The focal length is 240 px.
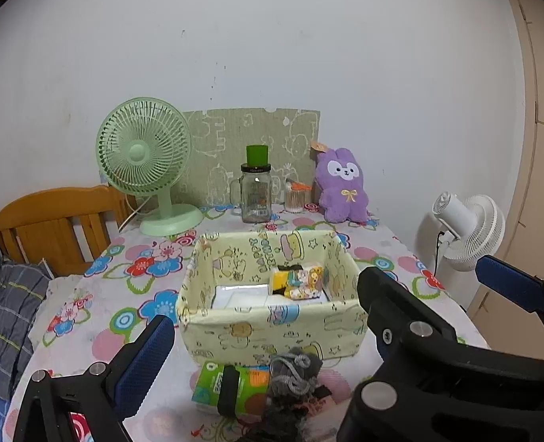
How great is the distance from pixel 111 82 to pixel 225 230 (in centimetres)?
57.8

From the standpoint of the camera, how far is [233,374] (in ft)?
0.699

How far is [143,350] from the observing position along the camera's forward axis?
0.074 metres

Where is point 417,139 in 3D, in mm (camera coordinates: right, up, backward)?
(487, 288, -691)

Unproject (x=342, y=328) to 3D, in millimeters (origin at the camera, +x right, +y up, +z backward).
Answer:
(73, -108, -225)

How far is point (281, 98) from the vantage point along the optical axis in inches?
24.46

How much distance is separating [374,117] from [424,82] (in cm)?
25.8

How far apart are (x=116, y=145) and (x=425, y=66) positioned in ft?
3.022

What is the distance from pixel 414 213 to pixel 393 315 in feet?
2.903

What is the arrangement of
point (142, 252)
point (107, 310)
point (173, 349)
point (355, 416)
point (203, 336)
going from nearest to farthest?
1. point (355, 416)
2. point (203, 336)
3. point (173, 349)
4. point (107, 310)
5. point (142, 252)

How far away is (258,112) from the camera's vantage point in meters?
0.632

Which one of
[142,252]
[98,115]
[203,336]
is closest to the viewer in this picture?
[203,336]

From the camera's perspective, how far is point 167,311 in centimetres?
32.4

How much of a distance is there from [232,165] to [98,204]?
45.0 cm

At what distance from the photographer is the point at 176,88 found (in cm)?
57.3

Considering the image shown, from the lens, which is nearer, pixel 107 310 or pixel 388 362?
pixel 388 362

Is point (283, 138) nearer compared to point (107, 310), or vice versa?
point (107, 310)

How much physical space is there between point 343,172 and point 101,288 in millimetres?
618

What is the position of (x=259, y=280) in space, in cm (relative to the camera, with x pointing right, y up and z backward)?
(-1.8, -8.9, -36.0)

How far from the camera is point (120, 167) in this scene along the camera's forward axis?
42.5 centimetres

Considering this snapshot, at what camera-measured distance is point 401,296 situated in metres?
0.072

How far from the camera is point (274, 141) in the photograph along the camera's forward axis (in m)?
0.670
